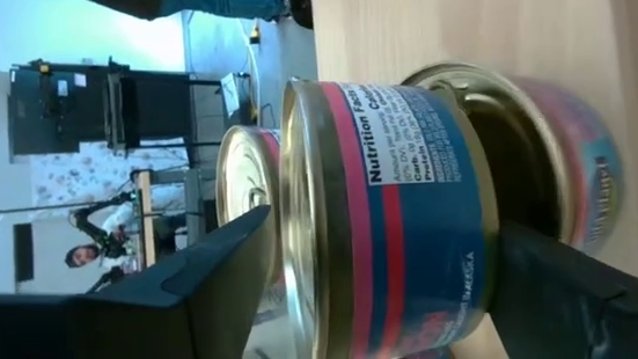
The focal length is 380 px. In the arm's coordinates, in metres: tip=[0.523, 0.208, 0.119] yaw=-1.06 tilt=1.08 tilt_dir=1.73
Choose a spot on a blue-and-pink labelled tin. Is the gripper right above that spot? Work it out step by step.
Blue-and-pink labelled tin: pixel (388, 209)
Where the gripper would land: (525, 199)
Error right in the picture ≈ 0.025 m, after correcting for the viewing angle (in raw pixels, the point is left of the landing spot)
Error up in the picture ≈ 0.009 m, after correcting for the viewing angle (in raw pixels, the point is below the landing spot)
Picture right, in the arm's axes = (cos(yaw), sin(yaw)) = (cos(-1.06), sin(-1.06)) = (0.489, -0.872)
Picture up, in the arm's axes = (-sin(yaw), cos(yaw)) = (0.872, 0.489)
Move = error right × picture right + error up × picture up = 0.025 × (0.489, -0.872) + 0.009 × (0.872, 0.489) = (0.020, -0.017) m
Goal = tip + move = (0.523, 0.208) + (0.020, -0.017) = (0.543, 0.191) m
Distance to move = √(0.020² + (-0.017)²) = 0.026 m
Lined up (within 0.02 m)? 0.026 ≥ 0.02, so no
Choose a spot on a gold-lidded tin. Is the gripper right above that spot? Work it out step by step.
Gold-lidded tin: pixel (244, 190)
Where the gripper would land: (525, 199)
Error right in the picture ≈ -0.087 m
Error up in the picture ≈ 0.000 m
Picture right, in the arm's axes = (cos(yaw), sin(yaw)) = (cos(-1.06), sin(-1.06)) = (0.489, -0.872)
Picture up, in the arm's axes = (-sin(yaw), cos(yaw)) = (0.872, 0.489)
Move = error right × picture right + error up × picture up = -0.087 × (0.489, -0.872) + 0.000 × (0.872, 0.489) = (-0.043, 0.076) m
Goal = tip + move = (0.523, 0.208) + (-0.043, 0.076) = (0.480, 0.284) m
Distance to move = √((-0.043)² + 0.076²) = 0.087 m
Lined up (within 0.02 m)? 0.087 ≥ 0.02, so no
